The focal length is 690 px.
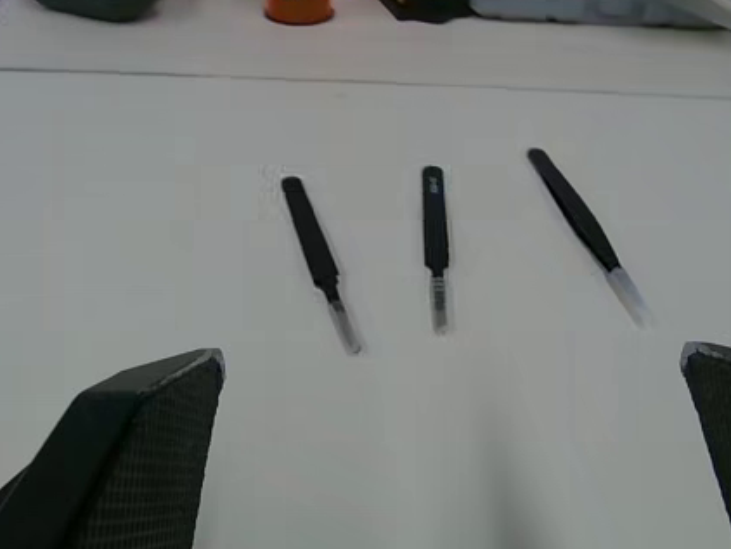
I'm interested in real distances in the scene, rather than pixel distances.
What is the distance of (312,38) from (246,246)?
22.5cm

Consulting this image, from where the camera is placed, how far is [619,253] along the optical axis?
24.0 centimetres

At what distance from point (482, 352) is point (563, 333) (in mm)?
27

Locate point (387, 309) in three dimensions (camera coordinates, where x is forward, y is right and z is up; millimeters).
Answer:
(218, 7, -11)

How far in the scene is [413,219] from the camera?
258mm

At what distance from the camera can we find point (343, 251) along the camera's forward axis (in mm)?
242

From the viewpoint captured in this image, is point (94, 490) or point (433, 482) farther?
point (433, 482)

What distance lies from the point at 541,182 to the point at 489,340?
10.0 centimetres

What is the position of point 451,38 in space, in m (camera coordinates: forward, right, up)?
(0.426, 0.053, 0.145)

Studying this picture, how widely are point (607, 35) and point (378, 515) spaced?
1.233 ft

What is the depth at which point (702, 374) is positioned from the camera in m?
0.093

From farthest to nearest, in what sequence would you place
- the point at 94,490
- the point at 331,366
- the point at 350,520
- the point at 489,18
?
the point at 489,18, the point at 331,366, the point at 350,520, the point at 94,490

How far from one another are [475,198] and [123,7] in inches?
11.63

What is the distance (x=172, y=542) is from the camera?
0.262ft

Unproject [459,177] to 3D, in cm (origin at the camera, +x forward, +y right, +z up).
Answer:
(28.4, 3.9, 4.0)

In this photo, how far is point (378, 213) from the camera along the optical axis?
0.858 ft

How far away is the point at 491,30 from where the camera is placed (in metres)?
0.438

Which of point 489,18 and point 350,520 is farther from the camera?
point 489,18

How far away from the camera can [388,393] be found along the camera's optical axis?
189 mm

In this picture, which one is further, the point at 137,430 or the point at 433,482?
the point at 433,482

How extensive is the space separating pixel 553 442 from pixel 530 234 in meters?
0.097

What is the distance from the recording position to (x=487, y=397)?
18.7cm

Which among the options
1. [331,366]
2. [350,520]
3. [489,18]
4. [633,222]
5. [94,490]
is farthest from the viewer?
[489,18]
